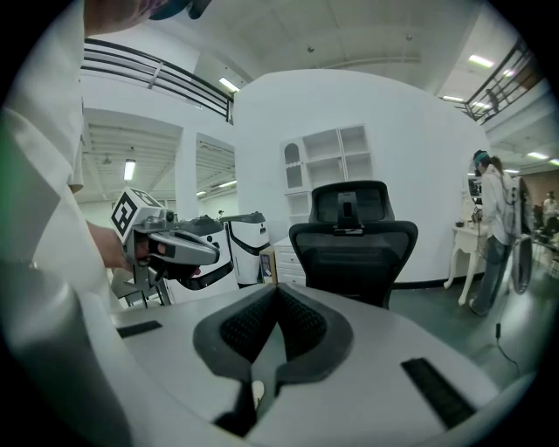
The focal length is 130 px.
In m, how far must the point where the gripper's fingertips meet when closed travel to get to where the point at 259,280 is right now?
1.499

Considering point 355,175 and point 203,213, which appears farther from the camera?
point 203,213

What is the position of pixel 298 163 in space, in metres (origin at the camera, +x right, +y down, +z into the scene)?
(0.202, -0.636, 1.410)

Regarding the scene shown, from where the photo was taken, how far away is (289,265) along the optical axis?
1.197 m

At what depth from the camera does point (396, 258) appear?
0.393 metres

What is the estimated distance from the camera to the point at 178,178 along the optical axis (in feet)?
4.821

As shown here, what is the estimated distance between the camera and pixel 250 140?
6.352ft

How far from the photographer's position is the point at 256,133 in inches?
72.67

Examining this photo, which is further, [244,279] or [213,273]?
[244,279]

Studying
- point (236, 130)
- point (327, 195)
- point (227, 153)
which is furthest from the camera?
point (227, 153)

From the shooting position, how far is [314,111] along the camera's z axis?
1302mm

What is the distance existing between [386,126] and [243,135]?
2.101 metres

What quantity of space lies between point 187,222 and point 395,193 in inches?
72.98

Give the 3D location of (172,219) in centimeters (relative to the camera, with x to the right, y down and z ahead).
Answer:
(-20.2, -0.1, 20.6)

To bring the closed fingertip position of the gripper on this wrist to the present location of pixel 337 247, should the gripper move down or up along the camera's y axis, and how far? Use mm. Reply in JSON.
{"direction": "down", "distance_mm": 56}

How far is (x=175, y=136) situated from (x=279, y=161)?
160.5cm

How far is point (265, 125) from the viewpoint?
1.724m

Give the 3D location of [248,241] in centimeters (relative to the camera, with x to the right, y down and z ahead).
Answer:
(-37.1, 24.9, 149.5)

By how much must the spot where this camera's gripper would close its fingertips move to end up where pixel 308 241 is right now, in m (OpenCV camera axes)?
(0.129, 0.039, 0.447)

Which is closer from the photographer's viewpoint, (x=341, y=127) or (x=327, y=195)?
(x=327, y=195)

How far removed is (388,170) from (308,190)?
849mm

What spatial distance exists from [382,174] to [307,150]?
858 millimetres

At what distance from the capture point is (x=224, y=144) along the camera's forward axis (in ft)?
6.761

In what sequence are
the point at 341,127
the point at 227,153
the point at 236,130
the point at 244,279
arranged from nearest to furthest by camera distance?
the point at 341,127 < the point at 244,279 < the point at 236,130 < the point at 227,153

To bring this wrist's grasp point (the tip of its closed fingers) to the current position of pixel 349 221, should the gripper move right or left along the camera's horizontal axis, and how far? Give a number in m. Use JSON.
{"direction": "right", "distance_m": 0.233}

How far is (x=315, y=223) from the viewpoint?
50.8 centimetres

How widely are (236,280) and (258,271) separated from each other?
0.334 metres
